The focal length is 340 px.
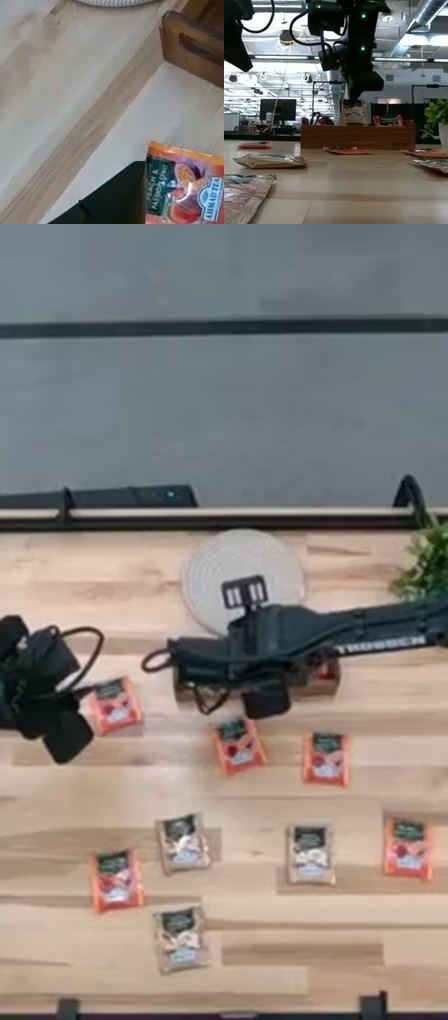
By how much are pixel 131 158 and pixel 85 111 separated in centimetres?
6.0

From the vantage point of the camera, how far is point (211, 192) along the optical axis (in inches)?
9.58

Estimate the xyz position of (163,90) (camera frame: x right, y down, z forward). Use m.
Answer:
(0.045, -0.018, 0.291)

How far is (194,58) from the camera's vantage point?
27.0 cm

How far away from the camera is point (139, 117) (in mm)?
287

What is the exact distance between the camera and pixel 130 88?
300 millimetres

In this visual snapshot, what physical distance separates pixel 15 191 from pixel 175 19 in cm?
18.4

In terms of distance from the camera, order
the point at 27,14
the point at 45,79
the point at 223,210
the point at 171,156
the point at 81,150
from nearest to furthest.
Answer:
1. the point at 223,210
2. the point at 171,156
3. the point at 81,150
4. the point at 45,79
5. the point at 27,14

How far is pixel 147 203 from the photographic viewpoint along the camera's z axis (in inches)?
9.96

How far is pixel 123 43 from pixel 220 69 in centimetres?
10.0

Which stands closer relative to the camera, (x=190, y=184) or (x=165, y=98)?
(x=190, y=184)

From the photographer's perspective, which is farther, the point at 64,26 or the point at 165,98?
the point at 64,26

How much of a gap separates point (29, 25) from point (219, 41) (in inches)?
7.81

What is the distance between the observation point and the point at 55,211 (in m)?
0.271

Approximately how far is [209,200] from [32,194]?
0.139 metres

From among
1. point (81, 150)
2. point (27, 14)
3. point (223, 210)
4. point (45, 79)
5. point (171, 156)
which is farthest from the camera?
point (27, 14)

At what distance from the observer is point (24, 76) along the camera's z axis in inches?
12.96

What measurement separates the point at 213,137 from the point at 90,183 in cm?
10.5

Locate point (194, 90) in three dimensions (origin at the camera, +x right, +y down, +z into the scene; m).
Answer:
(0.070, -0.019, 0.285)

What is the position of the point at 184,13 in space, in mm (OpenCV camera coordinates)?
(60, -81, 277)

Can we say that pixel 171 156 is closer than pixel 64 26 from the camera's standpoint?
Yes

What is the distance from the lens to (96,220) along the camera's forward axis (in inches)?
2.69

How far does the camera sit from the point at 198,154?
0.258 meters
